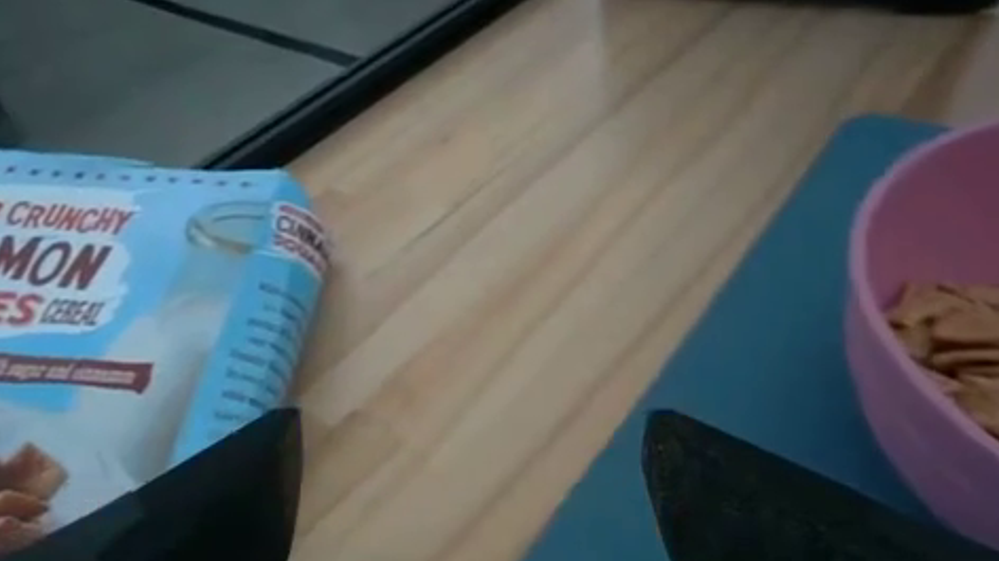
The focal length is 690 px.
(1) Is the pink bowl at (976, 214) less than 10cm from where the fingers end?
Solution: no
